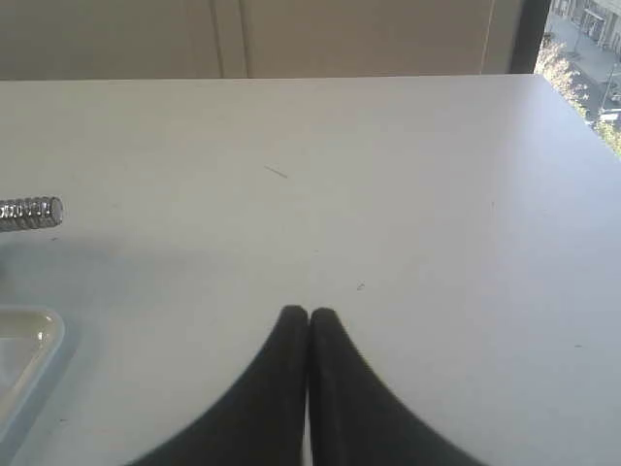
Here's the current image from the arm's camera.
Q: What's the distance from my viewpoint to the point at (x=154, y=342)?
[1] 28.5 centimeters [2] 20.2 centimeters
A: 1
Q: What's the distance from my viewpoint to the point at (x=38, y=330)?
[1] 28.8 centimeters [2] 16.1 centimeters
A: 1
Q: What's the distance from my viewpoint to the point at (x=291, y=97)?
[1] 19.3 centimeters [2] 62.1 centimeters [3] 10.8 centimeters [4] 34.6 centimeters
A: 2
Q: What's the distance from my viewpoint to the point at (x=273, y=57)?
[1] 71.3 centimeters [2] 40.9 centimeters [3] 13.5 centimeters [4] 23.5 centimeters
A: 1
Q: What's the distance from my viewpoint to the point at (x=473, y=392)?
[1] 12.7 centimeters [2] 24.5 centimeters
A: 2
